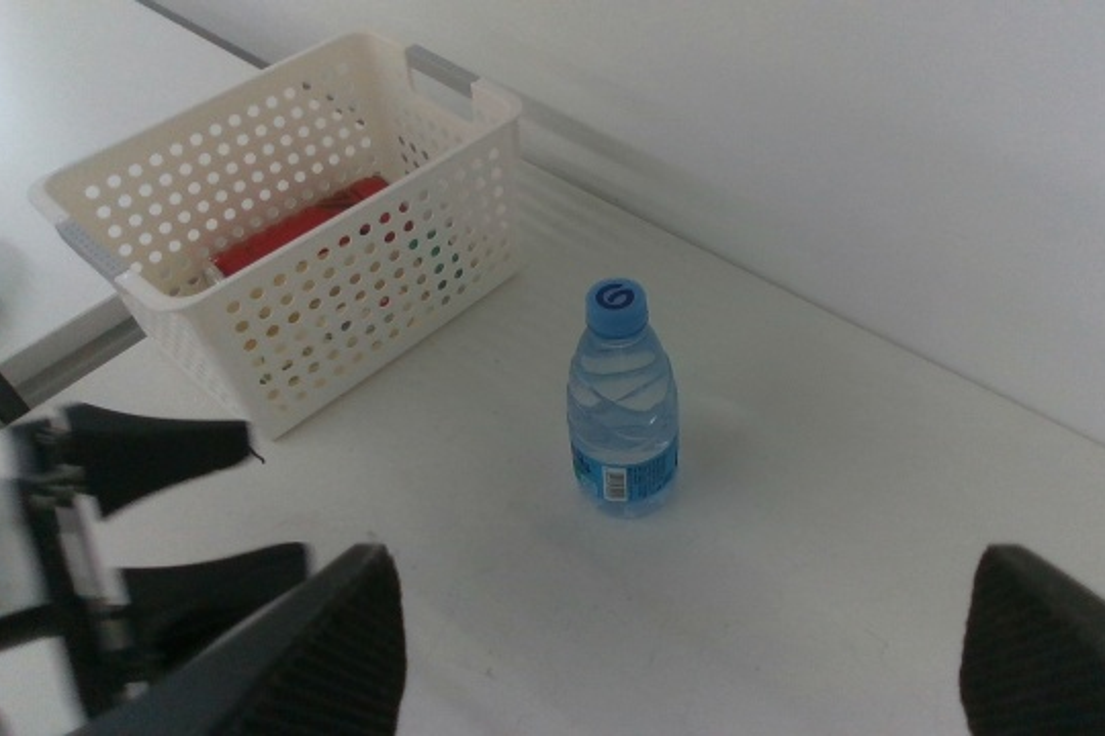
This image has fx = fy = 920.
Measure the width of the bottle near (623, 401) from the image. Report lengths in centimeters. From the image, the width of the bottle near (623, 401) is estimated at 6.0 cm.
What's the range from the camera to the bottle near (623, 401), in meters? The distance from the camera to the bottle near (623, 401) is 0.492 m.
